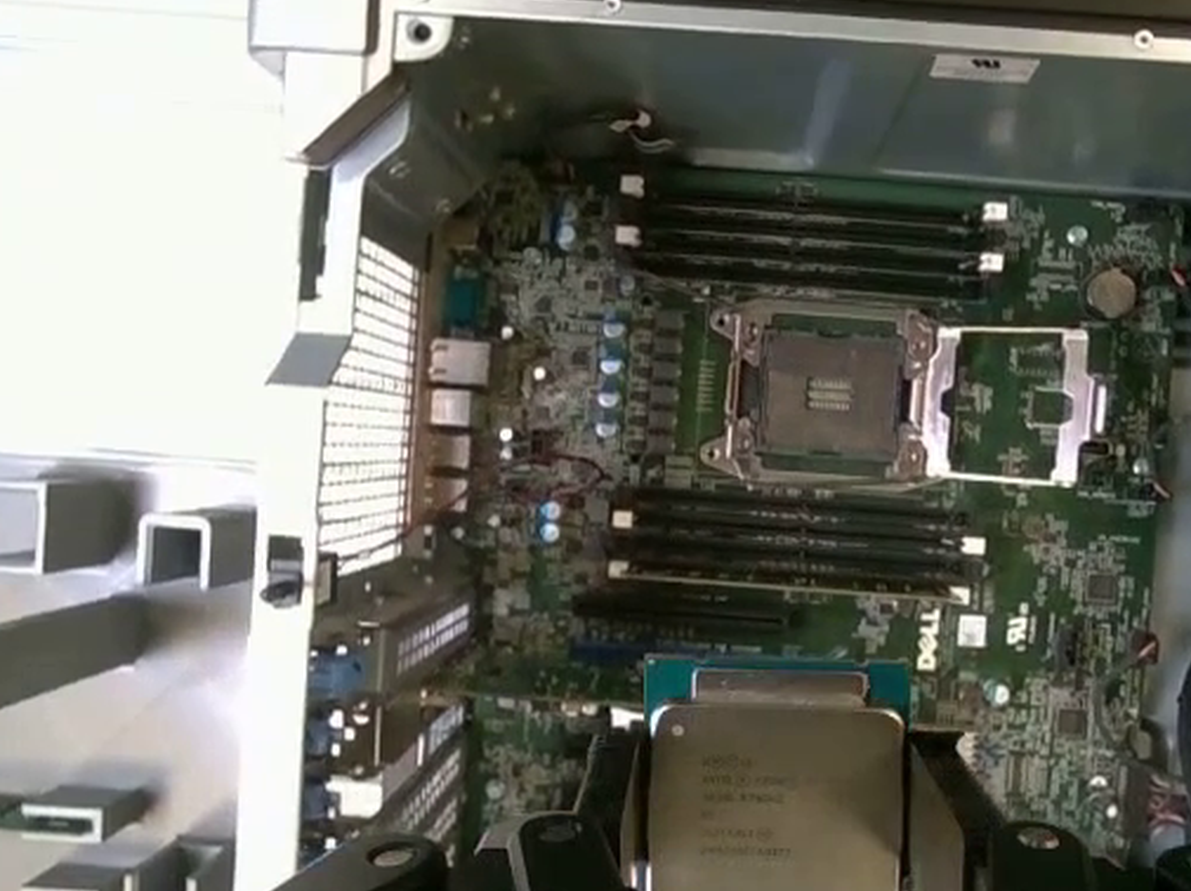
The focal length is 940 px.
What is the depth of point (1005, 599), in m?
0.396
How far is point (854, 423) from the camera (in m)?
0.390
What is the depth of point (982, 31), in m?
0.239
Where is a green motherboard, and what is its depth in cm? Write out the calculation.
Pixel: (803, 418)
Edge pixels: (438, 489), (1153, 534)
Apparent size = √((1153 − 438)² + (534 − 489)²) = 716 px
Physical size ≈ 30.1 cm
Depth = focal length × physical size / apparent size = 940 × 30.1 / 716 = 39.5 cm
